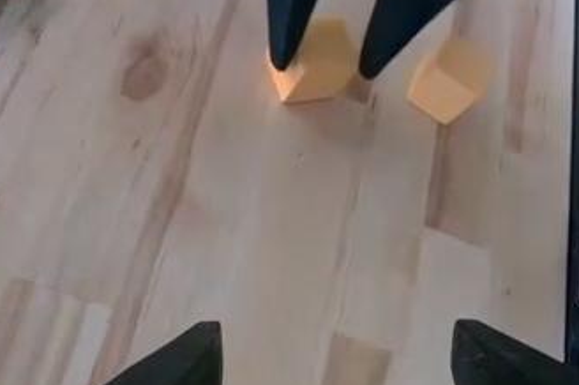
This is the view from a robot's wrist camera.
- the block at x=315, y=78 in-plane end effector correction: left by 1 millimeter, then up by 40 millimeters
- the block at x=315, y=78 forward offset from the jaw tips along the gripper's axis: 187 millimeters
